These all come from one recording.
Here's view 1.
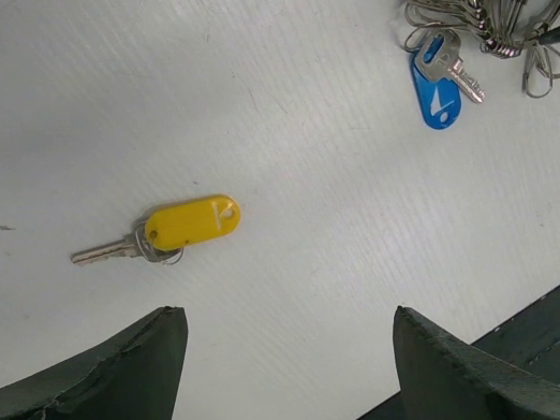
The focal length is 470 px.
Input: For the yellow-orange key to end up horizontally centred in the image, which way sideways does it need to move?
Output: right
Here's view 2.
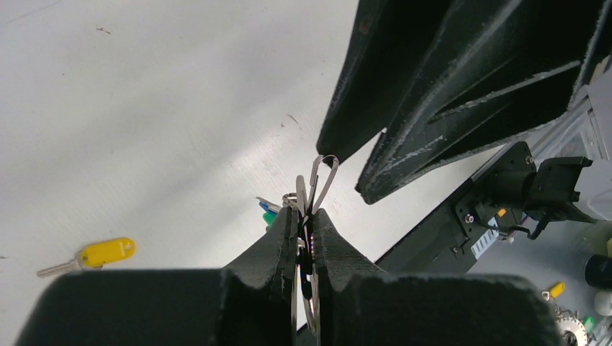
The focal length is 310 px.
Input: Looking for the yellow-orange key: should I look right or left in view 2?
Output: left
